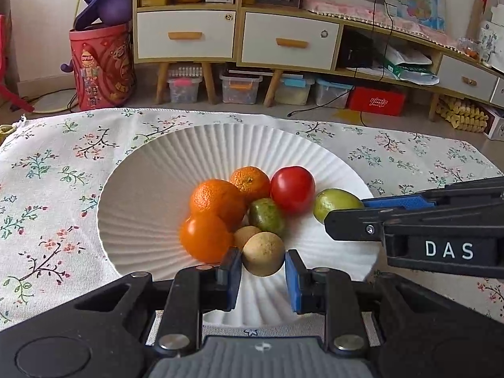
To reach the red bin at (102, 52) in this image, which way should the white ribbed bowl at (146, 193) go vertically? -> Up.
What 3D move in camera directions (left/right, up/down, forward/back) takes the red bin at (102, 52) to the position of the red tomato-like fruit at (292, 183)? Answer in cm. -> 63.1 cm right, 50.8 cm down, 69.1 cm back.
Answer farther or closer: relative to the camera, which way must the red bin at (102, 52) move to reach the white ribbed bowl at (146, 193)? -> Closer.
